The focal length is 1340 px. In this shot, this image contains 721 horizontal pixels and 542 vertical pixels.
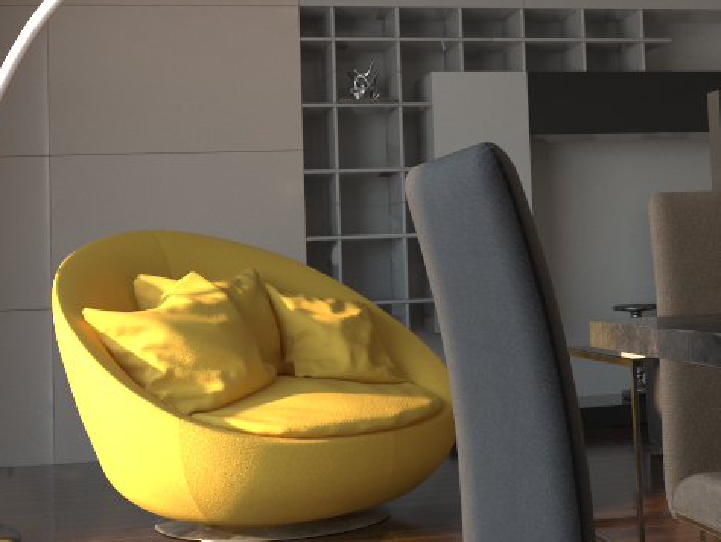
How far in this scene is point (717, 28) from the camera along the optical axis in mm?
7172

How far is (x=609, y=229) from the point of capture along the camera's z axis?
7.07 m

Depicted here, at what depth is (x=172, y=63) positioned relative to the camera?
631 centimetres

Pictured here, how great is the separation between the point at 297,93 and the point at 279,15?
1.25 feet

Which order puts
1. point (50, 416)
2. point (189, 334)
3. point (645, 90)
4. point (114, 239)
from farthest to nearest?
point (645, 90), point (50, 416), point (114, 239), point (189, 334)

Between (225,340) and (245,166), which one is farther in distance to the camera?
(245,166)

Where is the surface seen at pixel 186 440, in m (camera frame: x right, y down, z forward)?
(-0.50, 0.49, 3.97)

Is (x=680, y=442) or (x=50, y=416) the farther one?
(x=50, y=416)

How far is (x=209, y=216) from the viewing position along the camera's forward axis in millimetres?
6339

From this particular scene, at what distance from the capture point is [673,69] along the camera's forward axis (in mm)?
7128

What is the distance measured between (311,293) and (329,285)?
9 cm

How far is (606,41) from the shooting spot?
6672mm

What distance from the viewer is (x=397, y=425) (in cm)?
434

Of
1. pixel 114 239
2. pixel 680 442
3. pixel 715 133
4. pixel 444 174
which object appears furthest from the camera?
pixel 114 239

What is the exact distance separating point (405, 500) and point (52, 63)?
107 inches

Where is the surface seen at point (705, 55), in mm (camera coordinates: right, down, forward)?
(1890, -1177, 7162)

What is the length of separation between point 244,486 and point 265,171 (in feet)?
8.55

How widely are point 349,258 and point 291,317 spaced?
197 cm

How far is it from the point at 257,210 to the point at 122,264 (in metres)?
1.65

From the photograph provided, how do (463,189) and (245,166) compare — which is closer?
(463,189)

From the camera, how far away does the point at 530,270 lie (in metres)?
1.21

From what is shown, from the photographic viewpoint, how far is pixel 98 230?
6.25 metres

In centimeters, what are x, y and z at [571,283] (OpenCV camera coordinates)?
(111, 7, 703)
